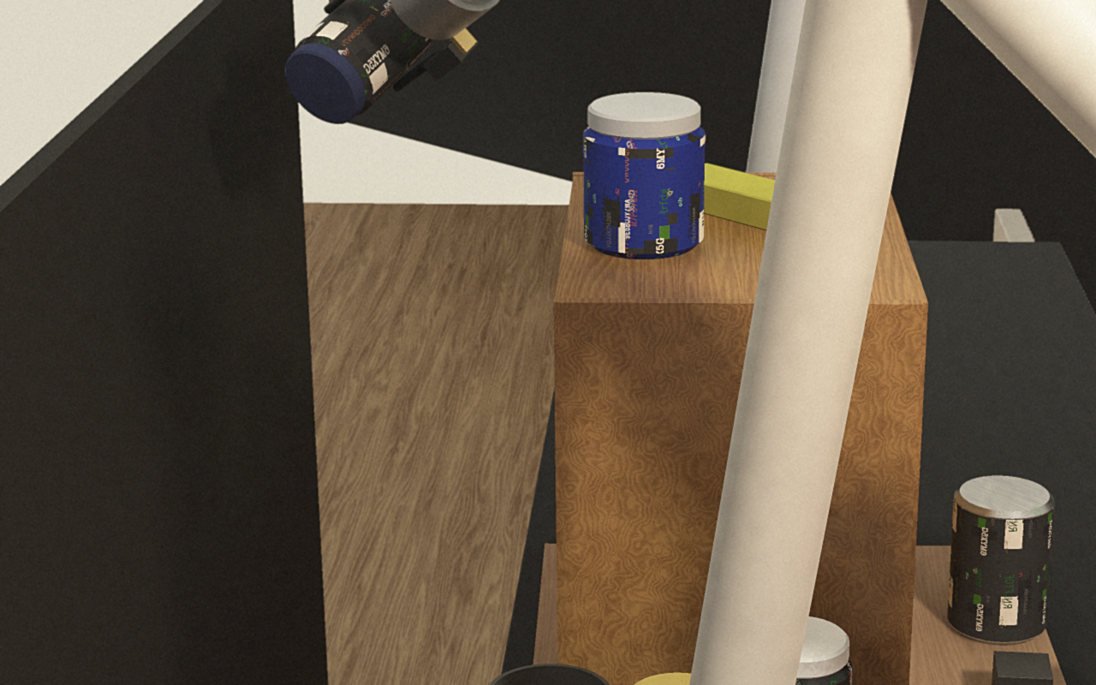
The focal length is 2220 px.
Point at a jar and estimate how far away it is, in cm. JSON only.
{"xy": [644, 175], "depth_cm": 150.1}
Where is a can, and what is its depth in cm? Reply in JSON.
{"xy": [1000, 560], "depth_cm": 163.4}
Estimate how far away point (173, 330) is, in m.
2.020
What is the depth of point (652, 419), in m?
1.467
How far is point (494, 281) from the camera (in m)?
5.497
